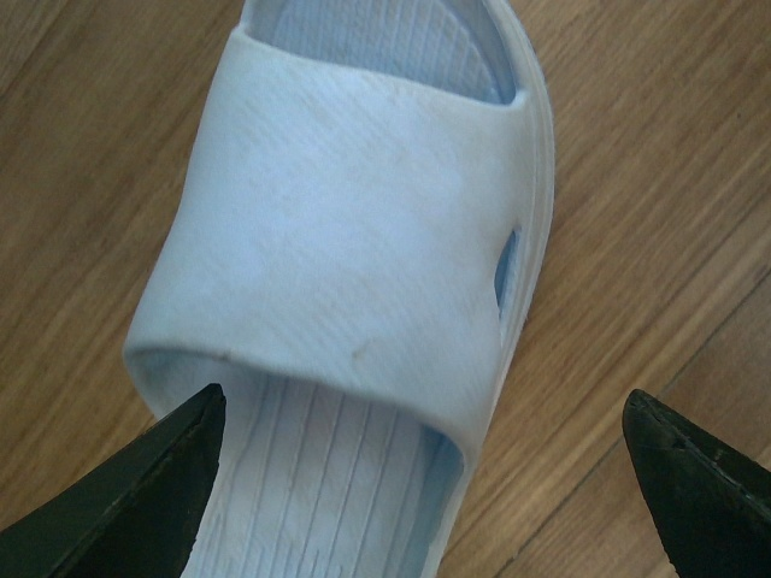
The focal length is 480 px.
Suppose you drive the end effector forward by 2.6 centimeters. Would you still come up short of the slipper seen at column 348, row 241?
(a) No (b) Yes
(a) No
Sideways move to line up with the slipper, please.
1.5 centimeters left.
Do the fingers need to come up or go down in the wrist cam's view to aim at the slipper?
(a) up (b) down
(a) up
